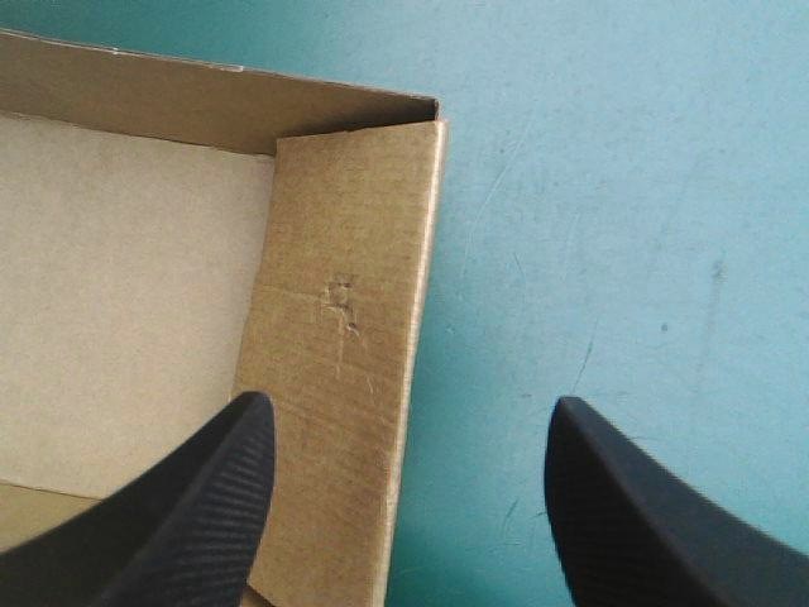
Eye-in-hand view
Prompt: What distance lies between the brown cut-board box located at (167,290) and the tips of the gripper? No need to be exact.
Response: 22 centimetres

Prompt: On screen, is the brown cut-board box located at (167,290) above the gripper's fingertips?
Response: yes

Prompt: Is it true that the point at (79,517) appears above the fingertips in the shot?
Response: no

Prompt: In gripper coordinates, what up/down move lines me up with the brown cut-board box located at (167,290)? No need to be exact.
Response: 4 centimetres down

